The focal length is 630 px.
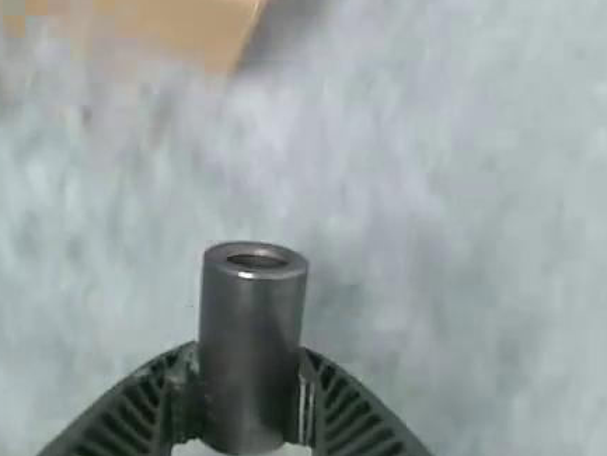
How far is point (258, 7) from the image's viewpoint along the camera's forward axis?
6.19 inches

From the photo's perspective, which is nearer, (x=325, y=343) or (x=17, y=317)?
(x=17, y=317)

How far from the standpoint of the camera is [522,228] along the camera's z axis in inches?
8.22

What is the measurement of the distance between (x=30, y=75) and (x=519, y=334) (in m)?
0.162

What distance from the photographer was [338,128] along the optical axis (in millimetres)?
199

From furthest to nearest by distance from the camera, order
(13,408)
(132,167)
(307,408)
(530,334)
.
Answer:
(530,334)
(132,167)
(13,408)
(307,408)

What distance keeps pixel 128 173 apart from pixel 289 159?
0.047 meters

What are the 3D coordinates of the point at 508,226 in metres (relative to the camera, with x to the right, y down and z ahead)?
(0.066, 0.000, 0.207)

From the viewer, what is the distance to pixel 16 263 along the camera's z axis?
16.0 cm

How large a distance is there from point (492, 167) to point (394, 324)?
66 millimetres

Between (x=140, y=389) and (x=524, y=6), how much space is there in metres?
0.202

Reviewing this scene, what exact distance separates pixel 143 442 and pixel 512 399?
129 millimetres

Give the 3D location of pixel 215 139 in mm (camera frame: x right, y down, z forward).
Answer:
(-26, -26, 185)

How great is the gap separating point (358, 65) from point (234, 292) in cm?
12.6

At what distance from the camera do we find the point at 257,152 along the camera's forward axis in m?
0.188

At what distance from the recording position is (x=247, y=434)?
11.0 cm

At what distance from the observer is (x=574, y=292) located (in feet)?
0.684

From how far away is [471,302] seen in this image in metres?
0.195

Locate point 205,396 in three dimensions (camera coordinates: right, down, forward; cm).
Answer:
(-1.8, 3.0, 11.1)

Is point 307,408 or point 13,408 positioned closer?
point 307,408

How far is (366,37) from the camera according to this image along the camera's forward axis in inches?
8.37

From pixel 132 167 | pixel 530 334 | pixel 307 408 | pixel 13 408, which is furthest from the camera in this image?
pixel 530 334

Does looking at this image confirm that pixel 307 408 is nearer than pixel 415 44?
Yes
